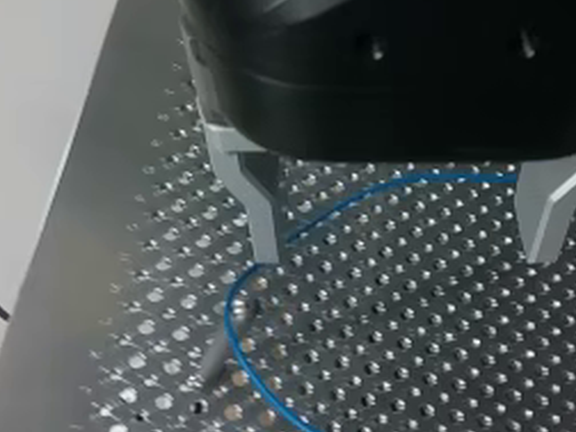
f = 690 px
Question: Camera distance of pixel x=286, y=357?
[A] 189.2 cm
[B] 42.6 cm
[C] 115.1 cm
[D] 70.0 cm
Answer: [B]

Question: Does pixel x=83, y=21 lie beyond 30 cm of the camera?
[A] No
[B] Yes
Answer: [B]

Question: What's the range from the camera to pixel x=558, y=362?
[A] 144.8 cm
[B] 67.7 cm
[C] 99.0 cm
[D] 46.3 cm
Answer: [D]

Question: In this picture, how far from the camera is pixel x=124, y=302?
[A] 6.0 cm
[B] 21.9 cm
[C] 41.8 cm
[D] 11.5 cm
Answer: [C]

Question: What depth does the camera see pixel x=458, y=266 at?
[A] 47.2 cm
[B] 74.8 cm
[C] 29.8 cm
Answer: [A]

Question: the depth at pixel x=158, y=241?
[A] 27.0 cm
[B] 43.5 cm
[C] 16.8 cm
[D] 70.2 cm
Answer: [B]

